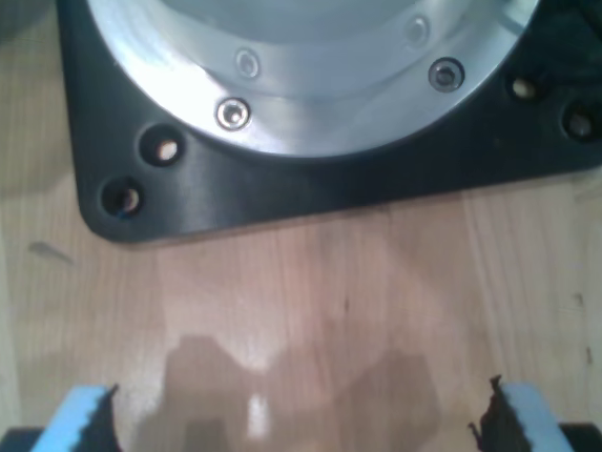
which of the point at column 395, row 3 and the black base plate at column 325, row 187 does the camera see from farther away Probably the black base plate at column 325, row 187.
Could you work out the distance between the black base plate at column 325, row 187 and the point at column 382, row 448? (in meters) Somewhere around 0.069 m.
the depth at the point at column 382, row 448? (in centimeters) I'd estimate 16.5 cm.
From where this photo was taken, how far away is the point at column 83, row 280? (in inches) I'd estimate 7.0 in.
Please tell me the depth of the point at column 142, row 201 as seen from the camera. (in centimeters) I'd say 17.4 cm.
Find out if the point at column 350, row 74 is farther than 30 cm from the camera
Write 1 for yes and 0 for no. 0
